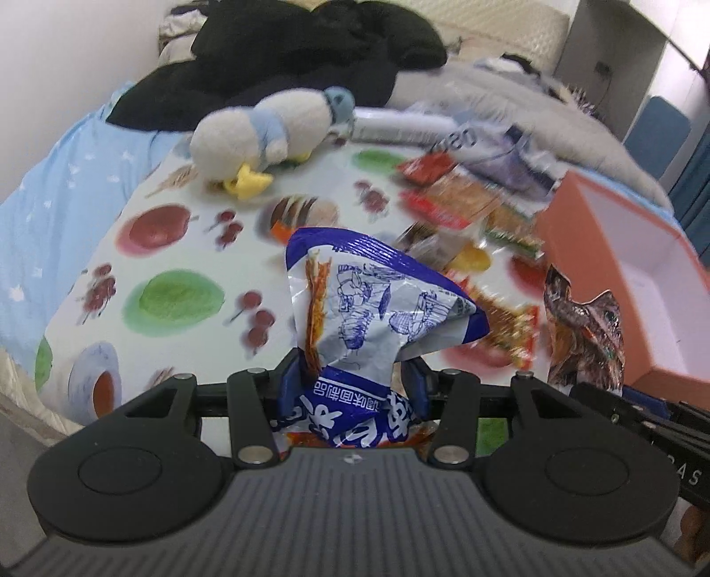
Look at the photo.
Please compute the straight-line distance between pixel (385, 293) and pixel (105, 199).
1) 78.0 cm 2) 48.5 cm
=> 2)
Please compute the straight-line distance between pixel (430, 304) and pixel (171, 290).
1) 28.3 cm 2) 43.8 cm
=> 1)
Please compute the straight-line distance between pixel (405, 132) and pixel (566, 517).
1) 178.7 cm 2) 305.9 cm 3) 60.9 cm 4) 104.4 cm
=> 3)
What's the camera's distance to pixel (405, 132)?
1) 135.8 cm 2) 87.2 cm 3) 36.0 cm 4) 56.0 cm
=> 4)
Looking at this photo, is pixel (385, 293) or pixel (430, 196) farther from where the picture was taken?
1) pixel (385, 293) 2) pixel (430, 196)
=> 2)
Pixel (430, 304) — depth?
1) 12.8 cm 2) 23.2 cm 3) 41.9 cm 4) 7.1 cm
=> 1)
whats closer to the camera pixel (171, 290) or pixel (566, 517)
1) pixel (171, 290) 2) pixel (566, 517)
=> 2)
